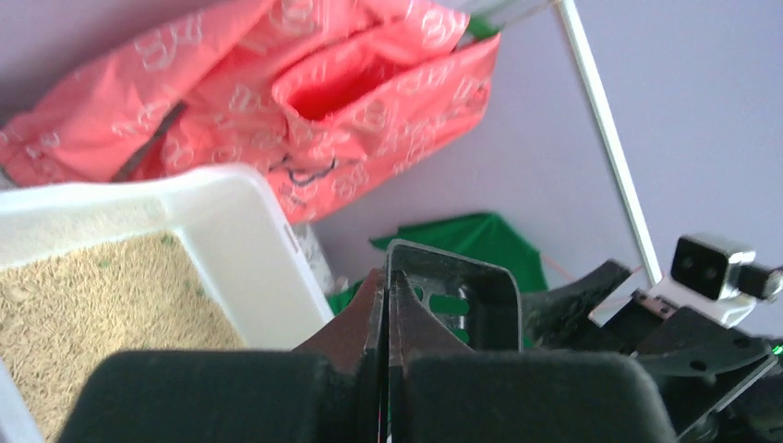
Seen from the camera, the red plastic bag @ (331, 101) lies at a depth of 16.5 inches.
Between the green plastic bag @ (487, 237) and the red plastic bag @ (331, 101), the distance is 16.0 inches.
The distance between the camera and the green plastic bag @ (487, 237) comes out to 28.2 inches.
